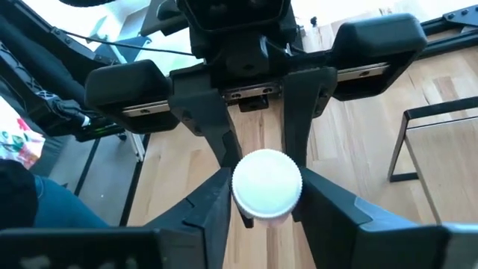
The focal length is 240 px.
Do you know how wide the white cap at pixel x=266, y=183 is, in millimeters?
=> 26 millimeters
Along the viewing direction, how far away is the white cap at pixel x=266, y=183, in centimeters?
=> 8.8 centimeters
